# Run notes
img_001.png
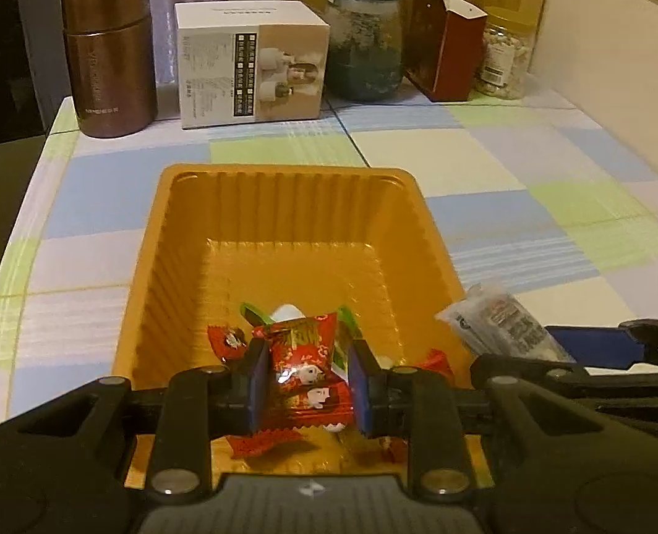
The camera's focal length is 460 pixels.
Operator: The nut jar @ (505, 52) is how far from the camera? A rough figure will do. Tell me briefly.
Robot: I'd estimate 0.64 m.
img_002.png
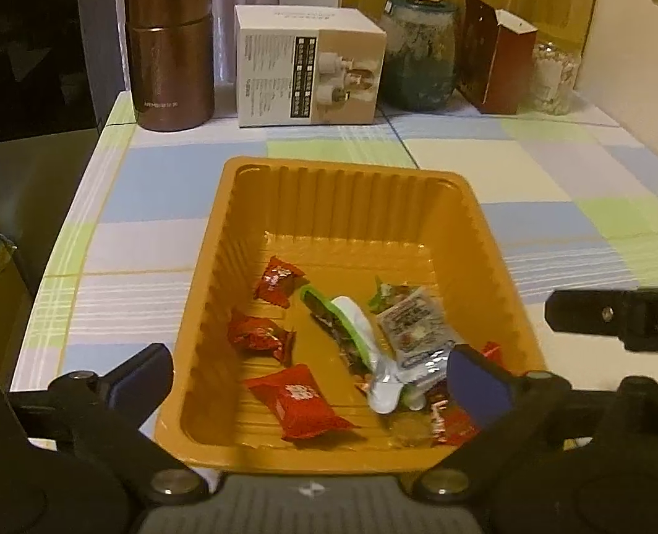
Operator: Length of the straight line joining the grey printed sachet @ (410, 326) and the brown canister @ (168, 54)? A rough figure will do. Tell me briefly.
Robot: They're about 0.42 m apart.
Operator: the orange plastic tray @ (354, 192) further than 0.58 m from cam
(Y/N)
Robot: N
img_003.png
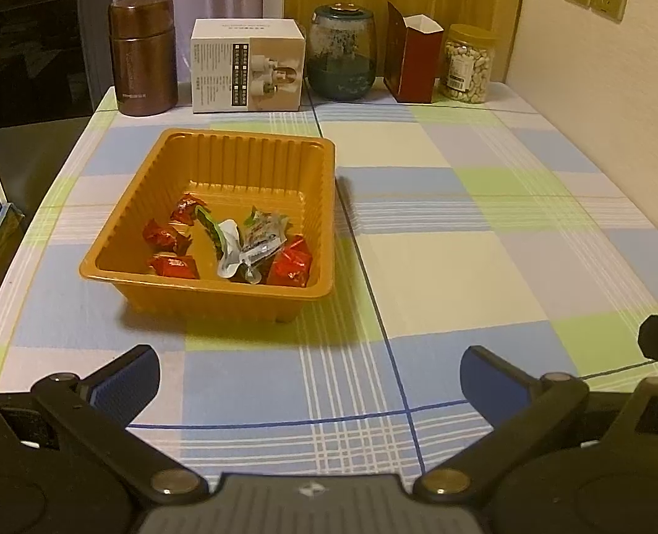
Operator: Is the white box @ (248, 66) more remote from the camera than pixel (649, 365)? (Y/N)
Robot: Y
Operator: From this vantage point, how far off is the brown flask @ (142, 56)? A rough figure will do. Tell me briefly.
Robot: The camera is 0.64 m from the brown flask @ (142, 56).
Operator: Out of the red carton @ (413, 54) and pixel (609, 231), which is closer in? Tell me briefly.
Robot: Pixel (609, 231), by the look of it.
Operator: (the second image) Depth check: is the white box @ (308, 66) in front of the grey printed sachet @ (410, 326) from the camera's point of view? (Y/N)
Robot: N
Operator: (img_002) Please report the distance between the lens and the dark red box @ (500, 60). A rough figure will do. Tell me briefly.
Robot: It's roughly 0.59 m from the lens.
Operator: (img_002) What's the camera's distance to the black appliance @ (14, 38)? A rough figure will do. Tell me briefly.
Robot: That's 0.58 m.
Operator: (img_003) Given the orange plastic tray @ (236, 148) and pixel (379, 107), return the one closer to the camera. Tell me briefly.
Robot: It looks like the orange plastic tray @ (236, 148) is nearer.
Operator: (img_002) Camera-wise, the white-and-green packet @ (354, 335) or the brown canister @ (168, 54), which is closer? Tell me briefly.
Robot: The white-and-green packet is nearer.
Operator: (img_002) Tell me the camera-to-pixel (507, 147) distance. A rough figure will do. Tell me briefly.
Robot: It's roughly 0.58 m from the lens.
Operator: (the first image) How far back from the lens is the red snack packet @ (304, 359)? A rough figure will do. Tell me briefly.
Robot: The red snack packet @ (304, 359) sits about 0.15 m away.
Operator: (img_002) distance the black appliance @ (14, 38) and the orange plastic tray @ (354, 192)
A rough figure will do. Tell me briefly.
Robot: The distance is about 0.66 m.
